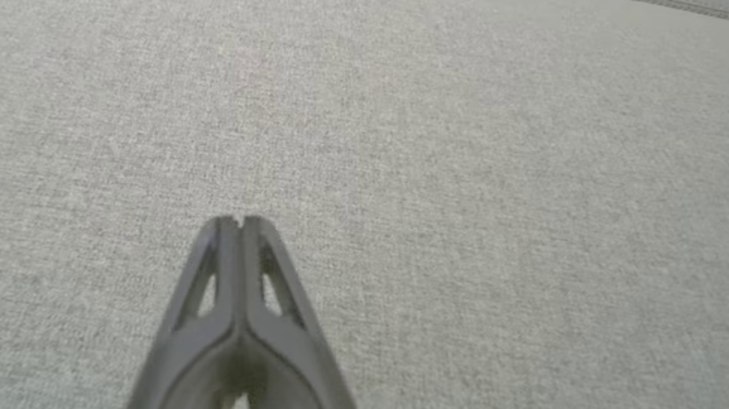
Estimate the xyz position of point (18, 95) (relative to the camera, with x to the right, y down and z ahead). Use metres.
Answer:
(-0.120, -0.038, 0.197)

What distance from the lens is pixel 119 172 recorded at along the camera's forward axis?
0.603 ft

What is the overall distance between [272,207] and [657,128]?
0.579ft

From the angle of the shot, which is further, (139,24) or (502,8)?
(502,8)

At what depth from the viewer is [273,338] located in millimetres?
76

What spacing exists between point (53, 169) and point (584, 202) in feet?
0.58

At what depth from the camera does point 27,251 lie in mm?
155

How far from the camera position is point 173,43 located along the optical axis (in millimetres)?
245

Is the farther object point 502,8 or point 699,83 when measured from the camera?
point 502,8

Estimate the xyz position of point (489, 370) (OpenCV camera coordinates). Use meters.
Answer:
(0.032, 0.043, 0.173)

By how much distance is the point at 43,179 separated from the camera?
0.569 feet

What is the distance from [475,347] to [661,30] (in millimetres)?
290

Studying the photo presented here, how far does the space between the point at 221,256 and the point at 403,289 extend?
0.10 m

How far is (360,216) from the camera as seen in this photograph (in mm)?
198

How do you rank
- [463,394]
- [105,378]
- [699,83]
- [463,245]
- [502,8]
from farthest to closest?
[502,8] > [699,83] > [463,245] > [463,394] > [105,378]

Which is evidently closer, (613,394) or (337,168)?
(613,394)

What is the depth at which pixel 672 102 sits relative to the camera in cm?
30.4

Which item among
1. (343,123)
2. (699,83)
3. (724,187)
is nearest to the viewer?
(343,123)

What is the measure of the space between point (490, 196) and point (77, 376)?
5.66 inches

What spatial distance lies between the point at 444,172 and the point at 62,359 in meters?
0.14

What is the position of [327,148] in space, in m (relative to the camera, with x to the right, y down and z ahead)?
(-0.013, -0.020, 0.218)

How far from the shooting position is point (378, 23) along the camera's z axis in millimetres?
301

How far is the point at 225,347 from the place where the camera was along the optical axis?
0.246ft
